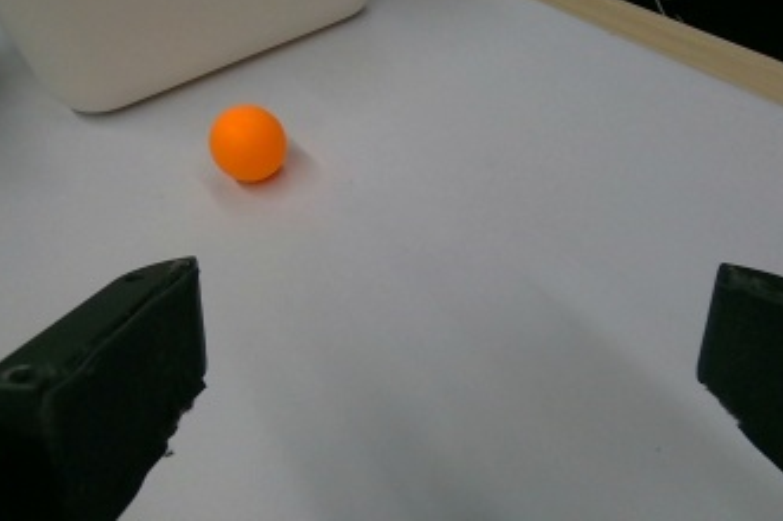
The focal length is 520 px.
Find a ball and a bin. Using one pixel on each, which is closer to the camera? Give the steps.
Ball: pixel (247, 143), depth ≈ 26.2 cm
Bin: pixel (171, 13), depth ≈ 31.1 cm
Comparison: 26.2 < 31.1
Closer to the camera: ball
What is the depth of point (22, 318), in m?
0.232
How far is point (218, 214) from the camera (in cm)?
27.1
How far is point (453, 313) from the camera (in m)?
0.226
